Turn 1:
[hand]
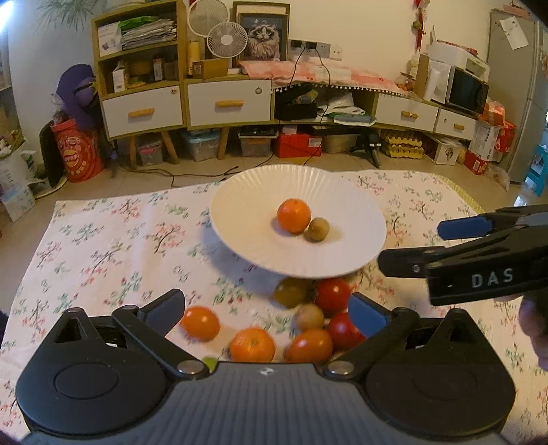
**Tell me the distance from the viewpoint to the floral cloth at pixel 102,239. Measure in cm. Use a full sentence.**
The floral cloth at pixel 102,239 is at a depth of 29.8 centimeters.

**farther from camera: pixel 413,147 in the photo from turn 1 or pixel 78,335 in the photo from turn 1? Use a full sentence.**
Out of pixel 413,147 in the photo from turn 1 and pixel 78,335 in the photo from turn 1, the one further from the camera is pixel 413,147 in the photo from turn 1.

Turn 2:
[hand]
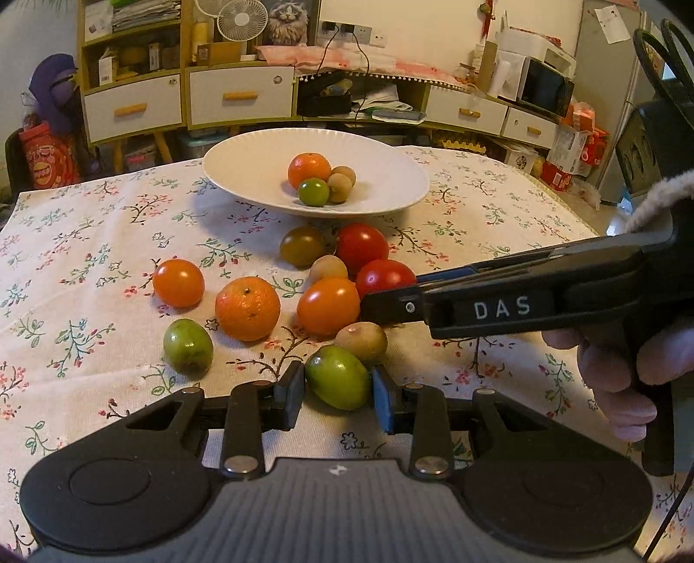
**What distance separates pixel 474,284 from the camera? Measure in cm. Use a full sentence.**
In this image, the depth of pixel 474,284 is roughly 10.6 centimeters.

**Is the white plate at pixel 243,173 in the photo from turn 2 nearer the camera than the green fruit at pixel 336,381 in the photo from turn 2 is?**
No

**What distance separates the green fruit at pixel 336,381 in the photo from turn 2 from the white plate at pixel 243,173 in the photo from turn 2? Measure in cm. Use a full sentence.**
Measured in 3D, the distance from the green fruit at pixel 336,381 in the photo from turn 2 to the white plate at pixel 243,173 in the photo from turn 2 is 22.4 centimeters.

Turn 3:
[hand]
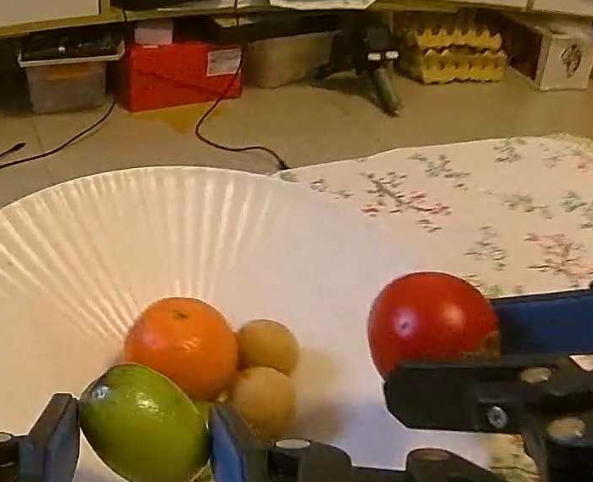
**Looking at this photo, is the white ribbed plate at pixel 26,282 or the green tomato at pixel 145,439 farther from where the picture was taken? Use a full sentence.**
Of the white ribbed plate at pixel 26,282 and the green tomato at pixel 145,439, the one sitting further away is the white ribbed plate.

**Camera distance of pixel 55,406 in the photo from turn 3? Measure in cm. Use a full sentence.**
Looking through the camera, pixel 55,406 in the photo from turn 3 is about 12.4 centimeters away.

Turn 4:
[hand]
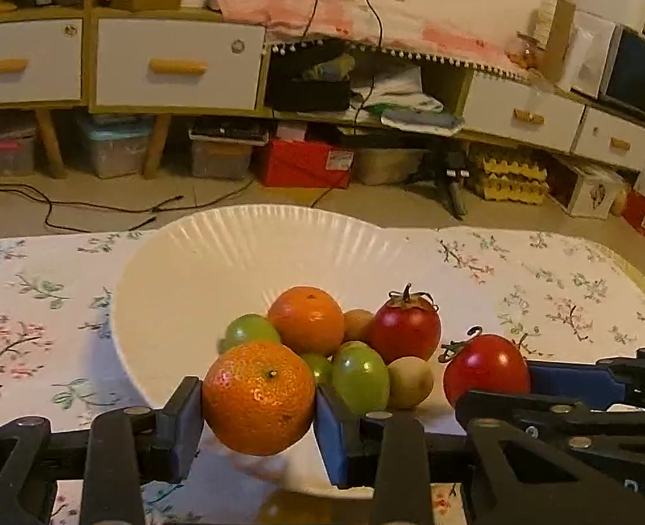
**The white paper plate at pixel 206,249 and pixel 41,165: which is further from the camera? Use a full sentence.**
Comparing the white paper plate at pixel 206,249 with pixel 41,165, the object at greater depth is pixel 41,165.

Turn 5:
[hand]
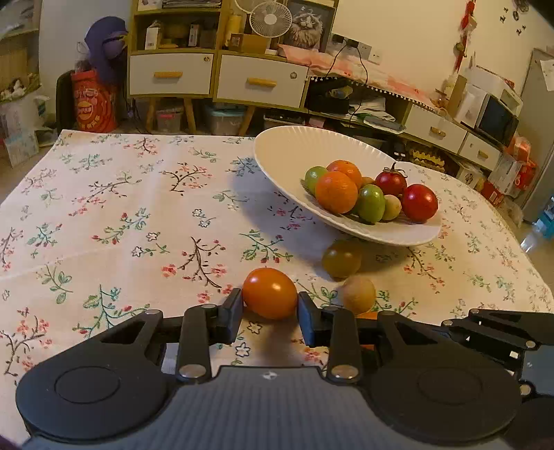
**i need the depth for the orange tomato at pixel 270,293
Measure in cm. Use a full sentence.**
The estimated depth of the orange tomato at pixel 270,293 from the camera is 13.9 centimeters.

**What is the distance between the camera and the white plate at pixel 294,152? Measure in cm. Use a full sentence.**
The white plate at pixel 294,152 lies at roughly 28.0 centimeters from the camera.

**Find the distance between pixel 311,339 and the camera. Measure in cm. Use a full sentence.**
The estimated depth of pixel 311,339 from the camera is 9.9 centimeters.

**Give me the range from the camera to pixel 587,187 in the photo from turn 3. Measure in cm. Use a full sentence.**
Pixel 587,187 in the photo from turn 3 sits 42.0 centimeters from the camera.

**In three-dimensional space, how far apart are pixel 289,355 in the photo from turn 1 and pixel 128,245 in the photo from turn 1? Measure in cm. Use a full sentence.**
A string stretched from pixel 289,355 in the photo from turn 1 to pixel 128,245 in the photo from turn 1 would measure 23.4 centimeters.

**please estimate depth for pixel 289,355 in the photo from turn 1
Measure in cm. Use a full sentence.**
Seen from the camera, pixel 289,355 in the photo from turn 1 lies at a depth of 19.5 centimeters.

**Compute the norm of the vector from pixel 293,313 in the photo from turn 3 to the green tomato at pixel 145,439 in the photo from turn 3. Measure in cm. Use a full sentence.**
The 3D distance between pixel 293,313 in the photo from turn 3 and the green tomato at pixel 145,439 in the photo from turn 3 comes to 13.6 centimeters.

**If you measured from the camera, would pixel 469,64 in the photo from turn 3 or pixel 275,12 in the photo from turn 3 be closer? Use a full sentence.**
Depth-wise, of pixel 469,64 in the photo from turn 3 and pixel 275,12 in the photo from turn 3, the nearer is pixel 275,12 in the photo from turn 3.

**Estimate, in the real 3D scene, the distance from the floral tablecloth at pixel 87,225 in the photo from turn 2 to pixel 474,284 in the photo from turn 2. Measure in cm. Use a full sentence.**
The actual distance between the floral tablecloth at pixel 87,225 in the photo from turn 2 and pixel 474,284 in the photo from turn 2 is close to 32.5 centimeters.

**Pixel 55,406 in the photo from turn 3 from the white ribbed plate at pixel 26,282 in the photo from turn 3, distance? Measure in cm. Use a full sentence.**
Measured in 3D, the distance from pixel 55,406 in the photo from turn 3 to the white ribbed plate at pixel 26,282 in the photo from turn 3 is 12.2 centimeters.

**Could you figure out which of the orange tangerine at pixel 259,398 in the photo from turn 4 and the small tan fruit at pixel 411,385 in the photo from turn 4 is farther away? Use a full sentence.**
Comparing the orange tangerine at pixel 259,398 in the photo from turn 4 with the small tan fruit at pixel 411,385 in the photo from turn 4, the object at greater depth is the small tan fruit.

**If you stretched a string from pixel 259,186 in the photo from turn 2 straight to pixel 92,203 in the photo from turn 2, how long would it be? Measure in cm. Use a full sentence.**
In the real scene, pixel 259,186 in the photo from turn 2 and pixel 92,203 in the photo from turn 2 are separated by 19.6 centimeters, point to point.

